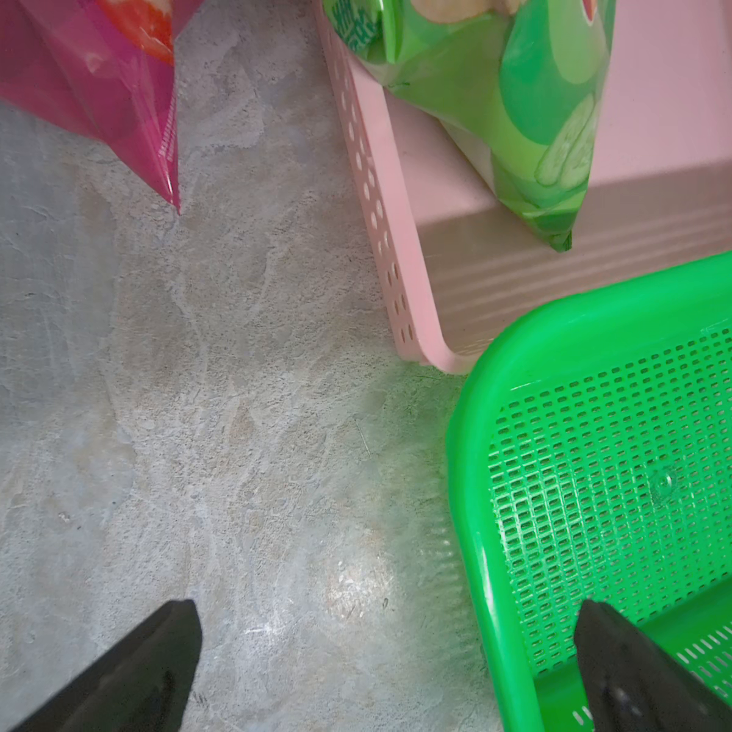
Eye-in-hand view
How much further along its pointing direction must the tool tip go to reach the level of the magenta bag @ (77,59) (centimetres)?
around 9.5 cm

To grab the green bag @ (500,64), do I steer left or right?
right

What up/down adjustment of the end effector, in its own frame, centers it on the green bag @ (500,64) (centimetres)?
up 11.3 cm

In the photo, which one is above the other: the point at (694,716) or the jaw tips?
the jaw tips

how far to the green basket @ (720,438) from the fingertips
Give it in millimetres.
around 315 mm

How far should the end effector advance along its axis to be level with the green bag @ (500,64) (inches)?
around 3.7 in

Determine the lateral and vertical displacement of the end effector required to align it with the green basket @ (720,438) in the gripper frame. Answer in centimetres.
right 24.0 cm / down 8.3 cm

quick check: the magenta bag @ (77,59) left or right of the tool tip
left

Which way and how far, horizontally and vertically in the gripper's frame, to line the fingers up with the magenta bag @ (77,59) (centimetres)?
left 9.9 cm / up 11.4 cm

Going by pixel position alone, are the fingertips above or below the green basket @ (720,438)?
below

